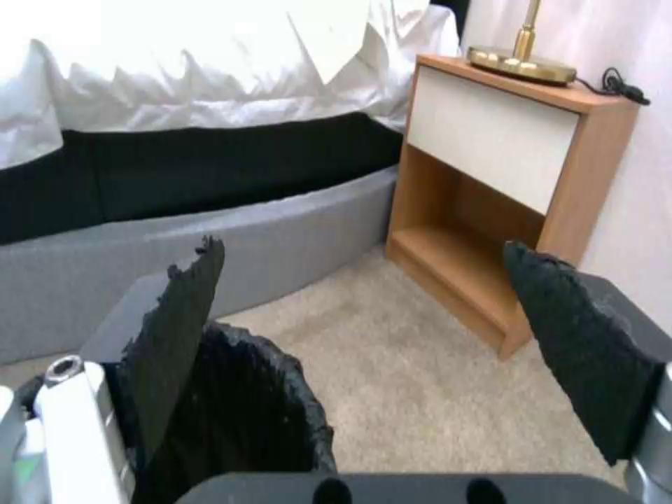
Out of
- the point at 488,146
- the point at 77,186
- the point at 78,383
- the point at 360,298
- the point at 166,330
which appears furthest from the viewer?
the point at 360,298

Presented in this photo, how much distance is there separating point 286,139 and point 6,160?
0.438m

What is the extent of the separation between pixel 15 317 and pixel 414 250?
0.846 meters

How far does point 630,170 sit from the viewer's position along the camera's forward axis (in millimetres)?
793

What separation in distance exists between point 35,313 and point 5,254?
0.304 ft

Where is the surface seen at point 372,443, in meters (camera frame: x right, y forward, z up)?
(0.059, 0.587, -0.248)

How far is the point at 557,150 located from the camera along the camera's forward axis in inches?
24.18

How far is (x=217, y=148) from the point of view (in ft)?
2.114

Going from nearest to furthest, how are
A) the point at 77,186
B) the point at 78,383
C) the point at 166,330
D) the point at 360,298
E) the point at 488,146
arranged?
the point at 78,383 → the point at 166,330 → the point at 77,186 → the point at 488,146 → the point at 360,298

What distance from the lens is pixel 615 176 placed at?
0.813m

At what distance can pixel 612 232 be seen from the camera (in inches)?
32.82

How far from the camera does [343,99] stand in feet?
2.373

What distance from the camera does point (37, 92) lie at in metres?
0.430

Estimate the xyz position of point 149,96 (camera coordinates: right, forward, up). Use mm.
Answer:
(-292, 526, 182)

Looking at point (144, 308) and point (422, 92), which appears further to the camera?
point (422, 92)

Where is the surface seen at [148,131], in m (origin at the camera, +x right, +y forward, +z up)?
(-0.325, 0.580, 0.154)

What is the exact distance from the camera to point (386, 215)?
99.9 centimetres

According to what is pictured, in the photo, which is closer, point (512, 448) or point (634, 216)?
point (512, 448)

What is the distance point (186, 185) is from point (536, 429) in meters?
0.756

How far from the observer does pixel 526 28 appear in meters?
0.742

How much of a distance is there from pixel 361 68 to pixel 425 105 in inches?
8.88

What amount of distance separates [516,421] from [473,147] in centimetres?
42.8

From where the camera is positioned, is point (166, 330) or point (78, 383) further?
point (166, 330)
